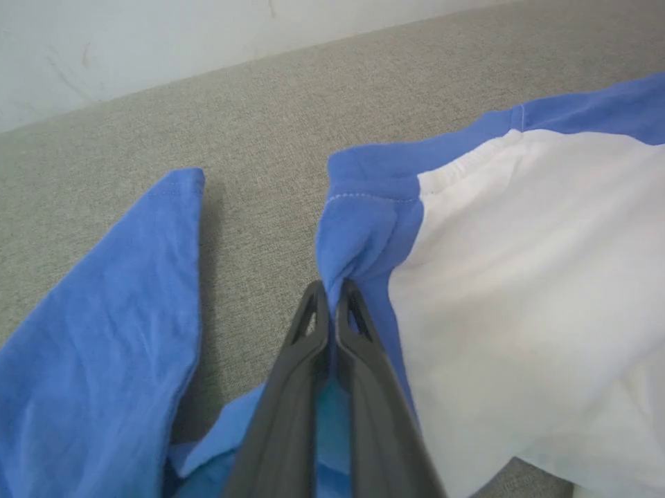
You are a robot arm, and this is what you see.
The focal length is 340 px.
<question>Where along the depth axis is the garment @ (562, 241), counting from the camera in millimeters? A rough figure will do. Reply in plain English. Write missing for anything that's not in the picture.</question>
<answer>Estimated at 164 mm.</answer>
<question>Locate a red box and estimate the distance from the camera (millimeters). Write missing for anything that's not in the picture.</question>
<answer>missing</answer>
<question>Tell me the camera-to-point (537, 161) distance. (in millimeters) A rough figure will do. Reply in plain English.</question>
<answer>Depth: 184 mm.</answer>
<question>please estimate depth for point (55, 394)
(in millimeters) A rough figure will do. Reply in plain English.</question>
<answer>That's 153 mm.</answer>
